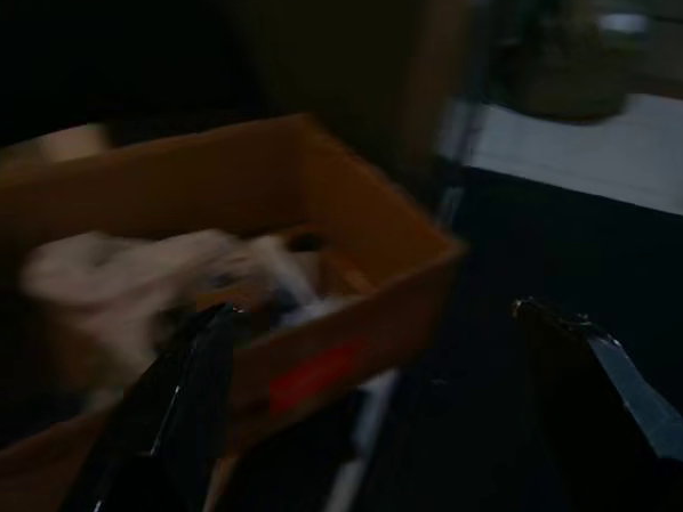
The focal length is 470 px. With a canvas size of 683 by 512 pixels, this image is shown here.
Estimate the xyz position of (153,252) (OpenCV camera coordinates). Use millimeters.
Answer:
(-195, -4, 485)

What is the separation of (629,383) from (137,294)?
1.554 ft

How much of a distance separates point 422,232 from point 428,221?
14mm

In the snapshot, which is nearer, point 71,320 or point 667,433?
point 667,433

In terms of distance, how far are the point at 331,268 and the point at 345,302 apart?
0.282 metres

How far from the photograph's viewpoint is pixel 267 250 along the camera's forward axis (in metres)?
0.591

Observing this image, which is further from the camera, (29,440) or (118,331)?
(118,331)

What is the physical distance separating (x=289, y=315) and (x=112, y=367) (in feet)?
0.625

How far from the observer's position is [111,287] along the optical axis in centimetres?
45.5

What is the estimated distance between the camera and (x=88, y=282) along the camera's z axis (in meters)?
0.450

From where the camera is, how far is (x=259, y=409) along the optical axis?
0.434 m

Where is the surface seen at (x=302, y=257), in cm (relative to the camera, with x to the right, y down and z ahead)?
(-5.4, 0.1, 64.2)

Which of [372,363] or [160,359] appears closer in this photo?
[160,359]

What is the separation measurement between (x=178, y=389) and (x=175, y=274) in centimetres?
43.6

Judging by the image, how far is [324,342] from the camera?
0.419 metres

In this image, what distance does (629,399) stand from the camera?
0.069 metres

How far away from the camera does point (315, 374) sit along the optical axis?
45.4 cm

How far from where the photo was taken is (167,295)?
491 mm

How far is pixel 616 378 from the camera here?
7.3cm

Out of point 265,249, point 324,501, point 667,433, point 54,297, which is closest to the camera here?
point 667,433

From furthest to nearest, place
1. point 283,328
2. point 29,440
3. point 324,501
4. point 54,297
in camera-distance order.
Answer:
point 324,501 > point 54,297 > point 283,328 > point 29,440

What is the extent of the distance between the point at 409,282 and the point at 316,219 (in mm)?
305

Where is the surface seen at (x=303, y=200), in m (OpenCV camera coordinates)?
(-0.059, -0.086, 0.718)
